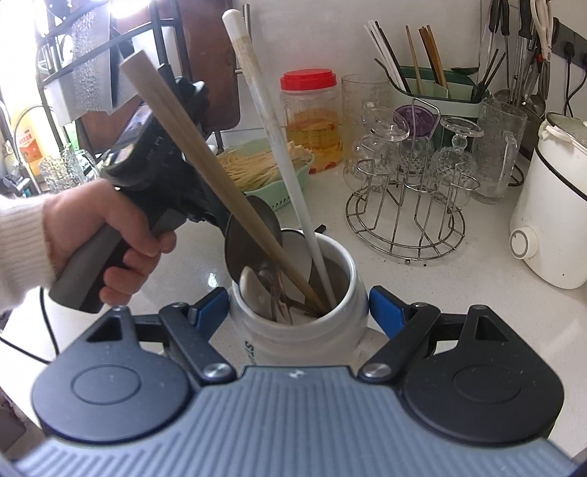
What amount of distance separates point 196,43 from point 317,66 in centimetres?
22.2

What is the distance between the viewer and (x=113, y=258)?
0.162 m

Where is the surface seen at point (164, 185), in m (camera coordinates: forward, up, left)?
(0.174, 0.029, 0.093)

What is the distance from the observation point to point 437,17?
0.337 m

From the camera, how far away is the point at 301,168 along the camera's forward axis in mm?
353

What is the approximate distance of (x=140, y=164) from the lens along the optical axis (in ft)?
0.483

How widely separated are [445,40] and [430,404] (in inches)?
22.02

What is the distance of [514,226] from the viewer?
286 millimetres

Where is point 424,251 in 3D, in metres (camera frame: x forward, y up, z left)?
(0.307, -0.031, -0.157)

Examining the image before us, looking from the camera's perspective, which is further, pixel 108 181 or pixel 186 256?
pixel 186 256

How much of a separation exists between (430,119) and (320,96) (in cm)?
18.0

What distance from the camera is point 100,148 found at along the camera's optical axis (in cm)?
46.3

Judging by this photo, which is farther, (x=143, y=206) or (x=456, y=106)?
(x=456, y=106)

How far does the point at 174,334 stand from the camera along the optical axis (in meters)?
0.069

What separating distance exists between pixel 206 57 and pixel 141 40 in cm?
13.3

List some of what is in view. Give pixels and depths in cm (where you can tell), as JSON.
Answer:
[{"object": "green chopstick holder", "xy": [436, 95], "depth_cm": 36.9}, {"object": "metal spoon", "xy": [249, 238]}, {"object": "white utensil jar", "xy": [312, 337], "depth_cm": 10.4}]

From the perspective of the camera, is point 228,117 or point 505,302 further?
point 228,117

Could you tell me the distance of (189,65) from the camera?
1.206 feet
